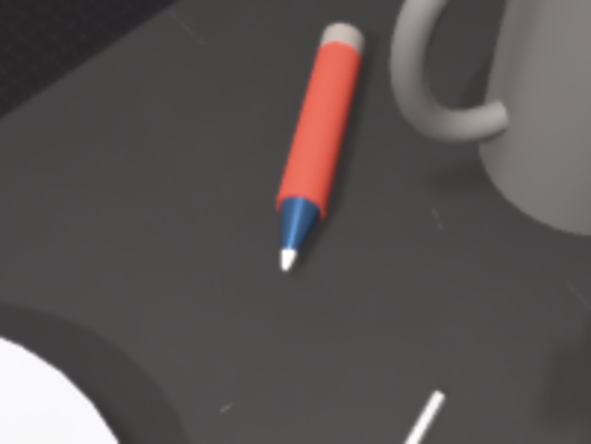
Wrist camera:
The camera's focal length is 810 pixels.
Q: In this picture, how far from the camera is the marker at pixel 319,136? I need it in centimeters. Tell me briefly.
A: Seen from the camera, the marker at pixel 319,136 lies at a depth of 25.8cm.
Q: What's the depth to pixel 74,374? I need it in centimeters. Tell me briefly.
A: The camera is separated from pixel 74,374 by 23.1cm.
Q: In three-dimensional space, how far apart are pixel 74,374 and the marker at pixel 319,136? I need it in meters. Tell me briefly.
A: The marker at pixel 319,136 lies at a distance from pixel 74,374 of about 0.099m.
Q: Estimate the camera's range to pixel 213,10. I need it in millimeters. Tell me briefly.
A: From where the picture was taken, pixel 213,10 is about 312mm away.
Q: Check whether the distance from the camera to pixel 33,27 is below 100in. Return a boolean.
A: True
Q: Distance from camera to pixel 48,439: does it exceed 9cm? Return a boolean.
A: True
